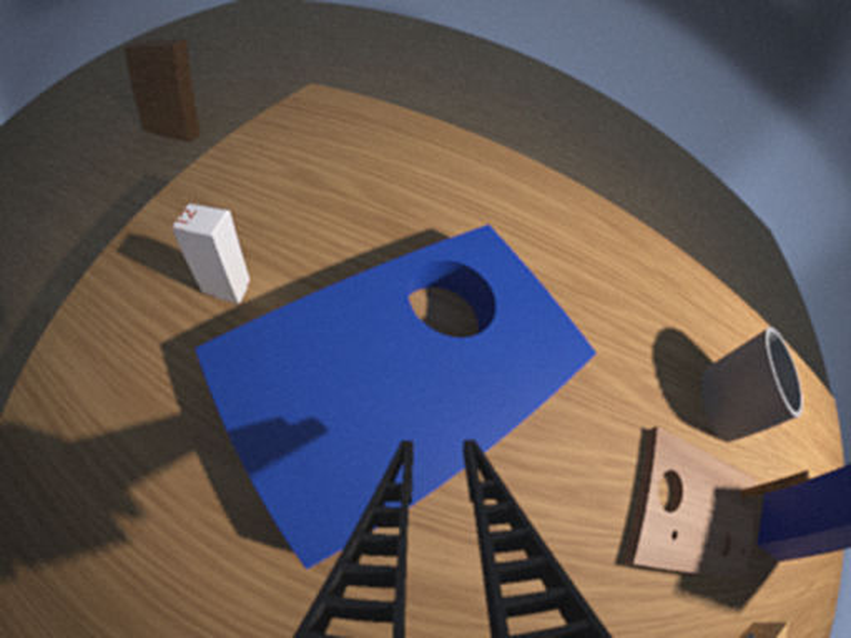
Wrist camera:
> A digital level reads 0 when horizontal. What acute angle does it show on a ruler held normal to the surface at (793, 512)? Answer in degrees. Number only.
0
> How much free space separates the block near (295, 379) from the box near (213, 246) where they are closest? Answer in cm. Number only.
3.0
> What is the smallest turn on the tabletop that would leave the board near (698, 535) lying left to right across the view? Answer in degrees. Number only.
23
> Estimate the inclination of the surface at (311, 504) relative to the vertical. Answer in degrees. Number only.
90
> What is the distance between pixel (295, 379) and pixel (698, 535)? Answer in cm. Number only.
28.2
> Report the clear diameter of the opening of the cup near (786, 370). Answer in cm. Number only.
7.3
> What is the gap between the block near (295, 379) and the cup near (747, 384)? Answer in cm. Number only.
15.3
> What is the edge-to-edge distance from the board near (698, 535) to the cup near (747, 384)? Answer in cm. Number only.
2.4
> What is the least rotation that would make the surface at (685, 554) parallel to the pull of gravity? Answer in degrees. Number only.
90
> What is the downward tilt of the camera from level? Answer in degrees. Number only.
58
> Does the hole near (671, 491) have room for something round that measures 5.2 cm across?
no
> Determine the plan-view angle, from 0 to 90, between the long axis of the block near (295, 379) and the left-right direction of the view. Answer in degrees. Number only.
35
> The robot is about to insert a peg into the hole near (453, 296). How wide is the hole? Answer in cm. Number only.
4.8
